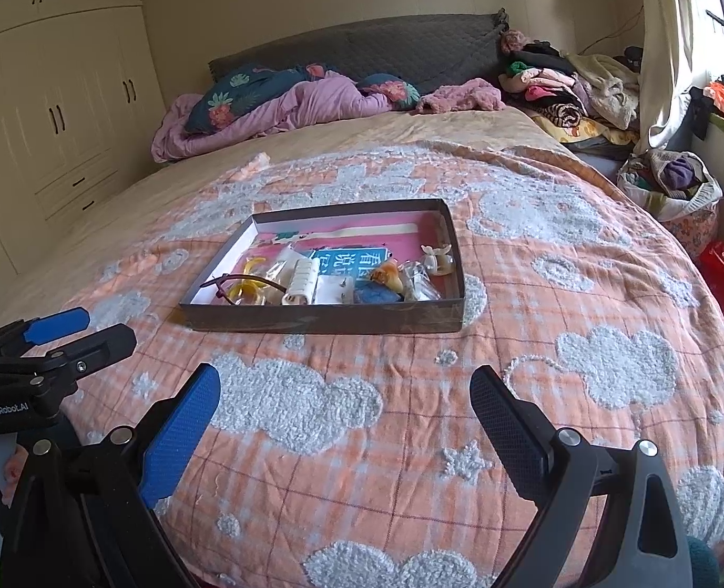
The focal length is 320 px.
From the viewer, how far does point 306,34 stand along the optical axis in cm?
168.0

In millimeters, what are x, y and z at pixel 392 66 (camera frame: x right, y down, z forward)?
(212, -1421, 1658)

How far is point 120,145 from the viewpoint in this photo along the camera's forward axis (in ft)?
6.110

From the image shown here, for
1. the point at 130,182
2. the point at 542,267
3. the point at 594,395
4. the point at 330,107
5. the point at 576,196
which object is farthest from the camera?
the point at 130,182

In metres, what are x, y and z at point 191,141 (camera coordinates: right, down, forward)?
(-0.904, -0.811, 1.413)

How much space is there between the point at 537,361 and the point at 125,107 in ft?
10.047

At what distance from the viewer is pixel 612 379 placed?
0.215m

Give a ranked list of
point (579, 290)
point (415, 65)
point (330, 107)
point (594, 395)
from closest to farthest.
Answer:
point (594, 395)
point (579, 290)
point (330, 107)
point (415, 65)

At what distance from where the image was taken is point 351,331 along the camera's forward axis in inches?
12.23

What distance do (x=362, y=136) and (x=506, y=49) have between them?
1.337 meters

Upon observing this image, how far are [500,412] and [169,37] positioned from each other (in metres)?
3.320

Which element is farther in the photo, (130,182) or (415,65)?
(130,182)

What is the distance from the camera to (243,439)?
0.780ft

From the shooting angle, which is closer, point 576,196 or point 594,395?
point 594,395

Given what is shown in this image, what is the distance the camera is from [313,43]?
1663 mm

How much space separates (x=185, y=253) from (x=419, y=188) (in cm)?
44.1

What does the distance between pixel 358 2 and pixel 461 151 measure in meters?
1.853

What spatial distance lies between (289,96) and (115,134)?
1.671 metres

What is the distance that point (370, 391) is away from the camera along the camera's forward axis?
264mm

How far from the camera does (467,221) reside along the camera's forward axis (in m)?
0.449

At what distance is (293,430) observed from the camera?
24.3cm

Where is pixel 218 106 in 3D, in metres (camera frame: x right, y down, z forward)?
(-0.708, -0.938, 1.305)

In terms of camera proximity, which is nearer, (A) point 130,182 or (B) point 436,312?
(B) point 436,312
